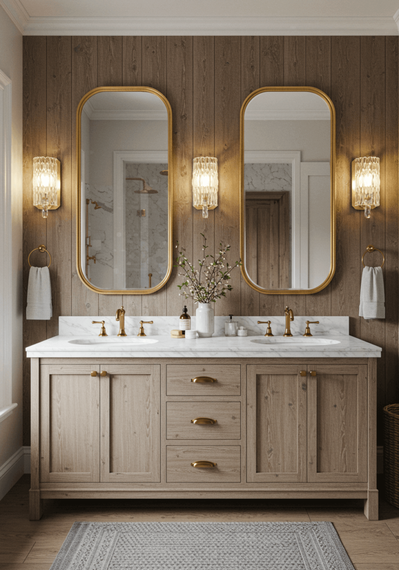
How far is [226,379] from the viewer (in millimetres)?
2117

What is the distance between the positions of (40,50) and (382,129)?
2.11 meters

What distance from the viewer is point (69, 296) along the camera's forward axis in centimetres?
261

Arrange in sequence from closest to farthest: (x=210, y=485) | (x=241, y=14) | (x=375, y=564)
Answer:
1. (x=375, y=564)
2. (x=210, y=485)
3. (x=241, y=14)

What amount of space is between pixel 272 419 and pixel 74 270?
143cm

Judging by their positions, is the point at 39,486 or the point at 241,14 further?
the point at 241,14

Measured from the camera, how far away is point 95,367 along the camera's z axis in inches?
83.5

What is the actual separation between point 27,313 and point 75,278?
0.34 metres

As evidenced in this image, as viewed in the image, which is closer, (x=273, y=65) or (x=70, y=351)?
(x=70, y=351)

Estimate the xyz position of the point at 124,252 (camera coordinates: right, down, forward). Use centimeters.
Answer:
(-45, -20, 258)

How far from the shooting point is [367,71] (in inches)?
103

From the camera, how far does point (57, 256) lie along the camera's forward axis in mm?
2613

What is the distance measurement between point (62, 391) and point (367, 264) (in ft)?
6.19

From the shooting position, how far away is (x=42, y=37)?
2.60 meters

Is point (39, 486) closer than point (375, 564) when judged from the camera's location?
No

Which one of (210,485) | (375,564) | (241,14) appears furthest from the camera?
(241,14)

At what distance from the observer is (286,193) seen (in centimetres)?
259

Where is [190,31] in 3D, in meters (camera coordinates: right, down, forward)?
(-0.05, -1.52, 2.58)

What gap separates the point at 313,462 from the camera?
2.11 m

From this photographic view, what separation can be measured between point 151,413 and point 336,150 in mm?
1867

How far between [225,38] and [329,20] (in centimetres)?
62

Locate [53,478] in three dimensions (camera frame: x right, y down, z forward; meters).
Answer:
(-0.72, 0.95, 2.12)

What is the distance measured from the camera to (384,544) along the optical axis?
75.0 inches
